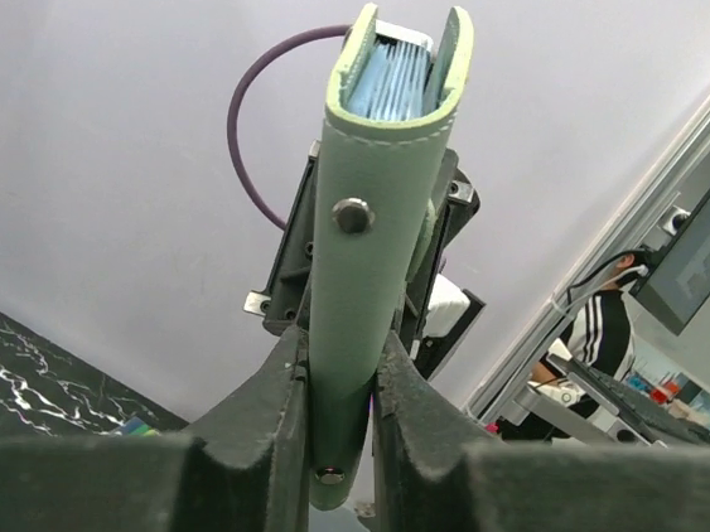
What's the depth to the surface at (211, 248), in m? I'd say 0.789 m.
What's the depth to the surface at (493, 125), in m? I'd say 0.754 m.
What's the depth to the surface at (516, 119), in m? I'd say 0.752 m.
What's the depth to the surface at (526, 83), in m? I'd say 0.742 m.
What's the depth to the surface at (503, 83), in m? I'd say 0.741 m.
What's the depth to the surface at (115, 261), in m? I'd say 0.793 m.
